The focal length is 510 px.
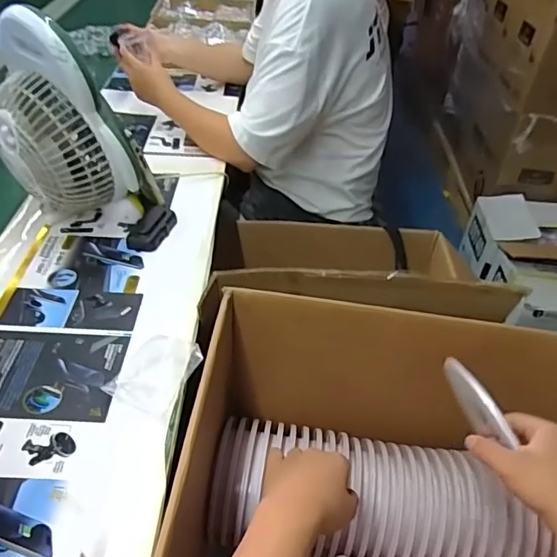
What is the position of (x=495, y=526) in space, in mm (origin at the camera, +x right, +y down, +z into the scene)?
(298, 340, 648)

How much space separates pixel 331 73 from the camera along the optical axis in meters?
1.05

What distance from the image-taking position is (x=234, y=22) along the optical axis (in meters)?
1.78

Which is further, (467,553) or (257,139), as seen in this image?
(257,139)

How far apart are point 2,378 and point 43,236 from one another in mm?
310

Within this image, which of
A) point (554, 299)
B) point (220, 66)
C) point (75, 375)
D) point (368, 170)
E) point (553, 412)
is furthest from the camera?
point (554, 299)

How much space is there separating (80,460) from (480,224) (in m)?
1.87

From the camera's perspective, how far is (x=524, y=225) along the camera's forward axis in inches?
78.16

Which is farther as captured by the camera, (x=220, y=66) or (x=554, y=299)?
(x=554, y=299)

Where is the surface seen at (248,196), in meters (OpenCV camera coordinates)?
(-0.074, -0.189, 1.288)

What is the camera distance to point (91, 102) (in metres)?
0.75

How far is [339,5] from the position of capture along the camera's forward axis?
102.0cm

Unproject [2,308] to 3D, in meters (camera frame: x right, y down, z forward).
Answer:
(-0.384, 0.045, 0.704)

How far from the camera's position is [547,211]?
2144 mm

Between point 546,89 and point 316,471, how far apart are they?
2013 mm

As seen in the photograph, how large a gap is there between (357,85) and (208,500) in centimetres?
85.1

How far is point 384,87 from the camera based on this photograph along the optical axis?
3.788ft

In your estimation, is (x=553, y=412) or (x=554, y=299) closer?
(x=553, y=412)

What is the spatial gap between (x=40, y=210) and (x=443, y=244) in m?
0.80

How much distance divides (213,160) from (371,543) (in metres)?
0.76

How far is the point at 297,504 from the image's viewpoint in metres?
0.42

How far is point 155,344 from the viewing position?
62.0 centimetres

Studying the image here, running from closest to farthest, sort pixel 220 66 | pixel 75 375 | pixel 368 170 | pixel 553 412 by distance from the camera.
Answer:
pixel 75 375 < pixel 553 412 < pixel 368 170 < pixel 220 66
